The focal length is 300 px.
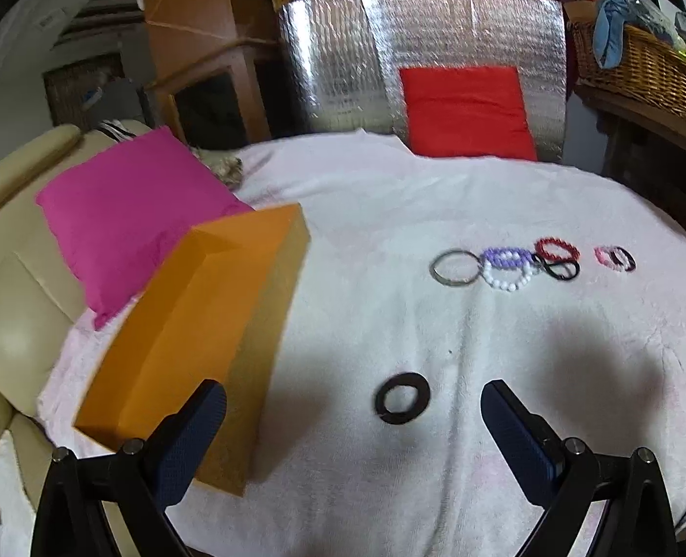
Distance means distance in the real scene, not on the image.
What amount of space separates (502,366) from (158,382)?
0.37 m

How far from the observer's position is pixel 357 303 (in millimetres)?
333

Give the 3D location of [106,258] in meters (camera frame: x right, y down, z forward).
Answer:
(-0.410, -0.042, 0.399)

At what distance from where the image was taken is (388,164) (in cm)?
64.8

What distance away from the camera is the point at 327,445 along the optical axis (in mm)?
214

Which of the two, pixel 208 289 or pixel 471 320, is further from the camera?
pixel 208 289

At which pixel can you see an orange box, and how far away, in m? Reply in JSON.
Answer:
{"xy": [195, 332], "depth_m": 0.343}

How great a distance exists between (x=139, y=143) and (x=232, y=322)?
0.52m

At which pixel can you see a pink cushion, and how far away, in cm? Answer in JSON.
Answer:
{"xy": [122, 210], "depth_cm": 43.2}

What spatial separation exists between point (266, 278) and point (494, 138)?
80.2cm

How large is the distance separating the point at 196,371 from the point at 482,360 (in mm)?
295

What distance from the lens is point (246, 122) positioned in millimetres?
886

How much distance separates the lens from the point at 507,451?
7.6cm

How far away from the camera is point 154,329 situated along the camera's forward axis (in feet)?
1.15

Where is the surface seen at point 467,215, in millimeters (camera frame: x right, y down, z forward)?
(196, -102, 439)

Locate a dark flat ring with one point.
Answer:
(402,397)

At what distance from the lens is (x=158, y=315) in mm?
360

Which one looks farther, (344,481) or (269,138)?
(269,138)

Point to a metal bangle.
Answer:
[455,266]

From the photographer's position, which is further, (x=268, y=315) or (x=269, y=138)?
(x=269, y=138)

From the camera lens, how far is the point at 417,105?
2.696ft
